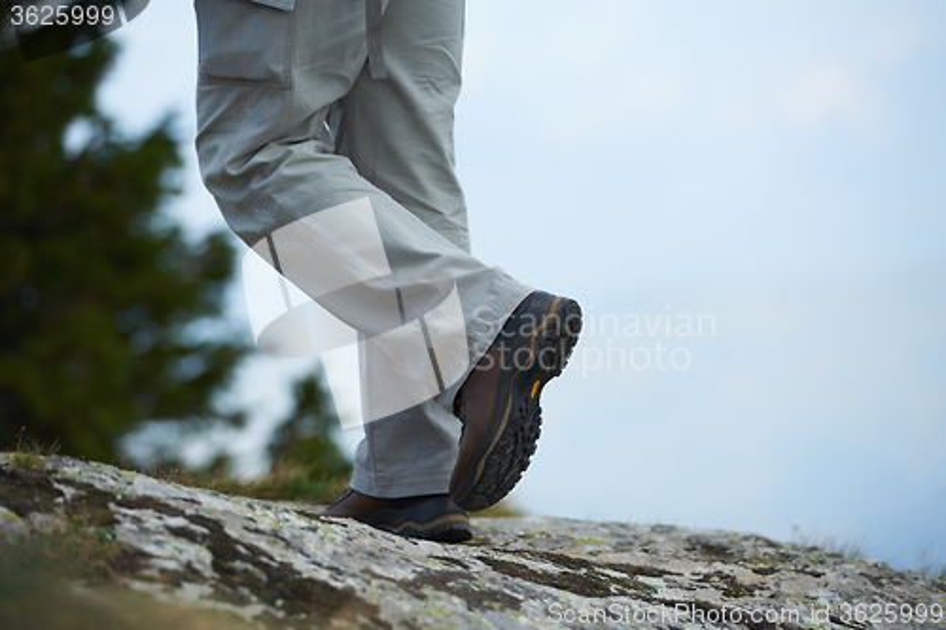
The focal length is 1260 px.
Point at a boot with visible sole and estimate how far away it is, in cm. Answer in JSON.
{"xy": [509, 398], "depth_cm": 147.4}
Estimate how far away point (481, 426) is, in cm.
146.1
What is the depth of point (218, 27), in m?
1.504
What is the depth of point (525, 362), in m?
1.471
